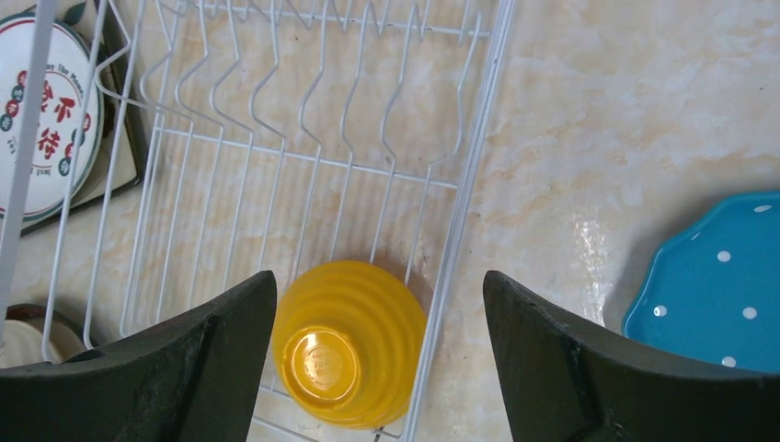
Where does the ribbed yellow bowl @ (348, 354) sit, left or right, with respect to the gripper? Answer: left
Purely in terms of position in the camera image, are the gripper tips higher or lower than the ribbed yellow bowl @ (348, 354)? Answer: higher
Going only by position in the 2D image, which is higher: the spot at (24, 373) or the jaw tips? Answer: the jaw tips
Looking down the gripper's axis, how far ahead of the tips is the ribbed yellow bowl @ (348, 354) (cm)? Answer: 1.6
